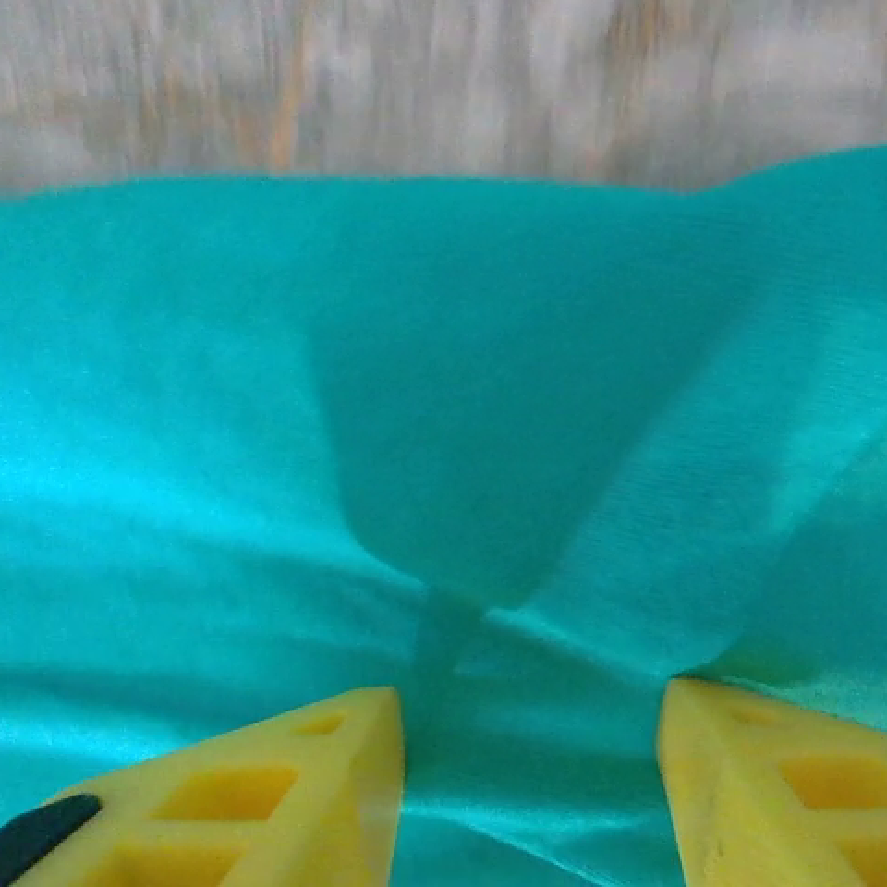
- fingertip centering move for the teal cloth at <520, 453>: 0.2 centimeters left, then 3.6 centimeters up
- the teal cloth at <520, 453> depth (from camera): 8.2 centimeters
